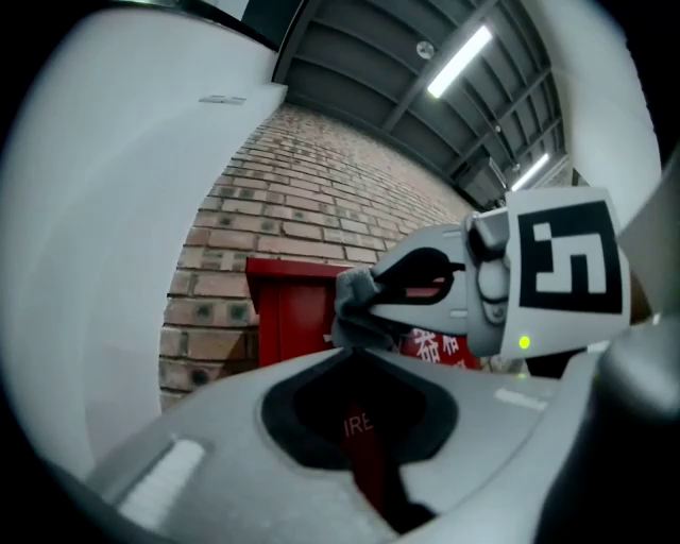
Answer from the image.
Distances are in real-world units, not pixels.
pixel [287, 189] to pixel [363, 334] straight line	541 millimeters.
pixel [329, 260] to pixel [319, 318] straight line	300 millimeters.
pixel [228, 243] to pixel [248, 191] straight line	207 millimeters.
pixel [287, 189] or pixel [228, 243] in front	Pixel [228, 243].
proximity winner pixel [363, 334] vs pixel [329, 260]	Pixel [363, 334].
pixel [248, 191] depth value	427 millimeters.
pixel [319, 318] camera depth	150 millimeters.
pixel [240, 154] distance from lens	496 millimeters.
